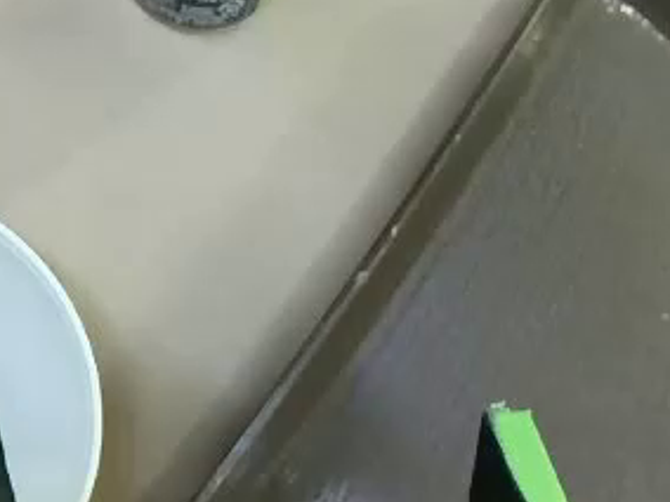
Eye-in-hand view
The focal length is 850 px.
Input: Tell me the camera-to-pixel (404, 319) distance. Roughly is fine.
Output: 261 millimetres
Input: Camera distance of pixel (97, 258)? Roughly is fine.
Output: 243 millimetres
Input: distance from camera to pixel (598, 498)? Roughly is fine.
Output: 272 millimetres
